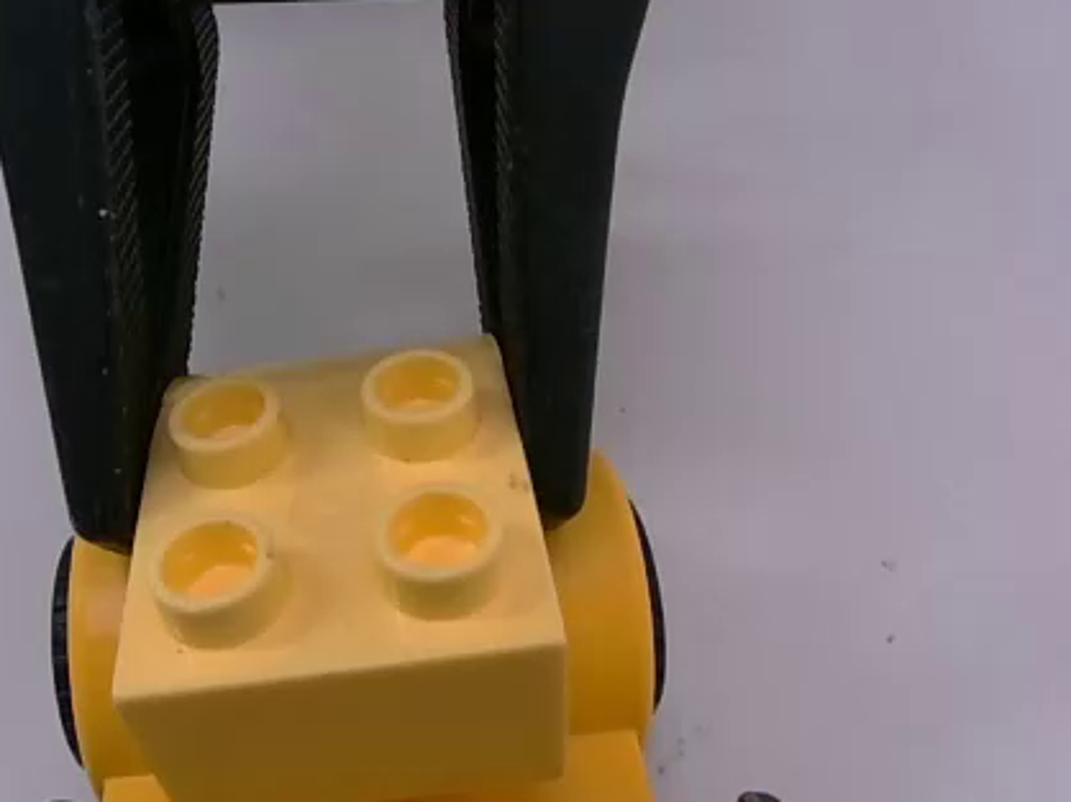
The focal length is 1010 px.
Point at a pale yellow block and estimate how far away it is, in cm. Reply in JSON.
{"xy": [347, 741], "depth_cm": 7.9}
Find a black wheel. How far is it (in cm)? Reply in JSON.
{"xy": [657, 621], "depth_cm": 10.5}
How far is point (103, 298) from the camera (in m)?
0.081
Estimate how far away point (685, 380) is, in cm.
15.5
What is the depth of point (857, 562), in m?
0.133
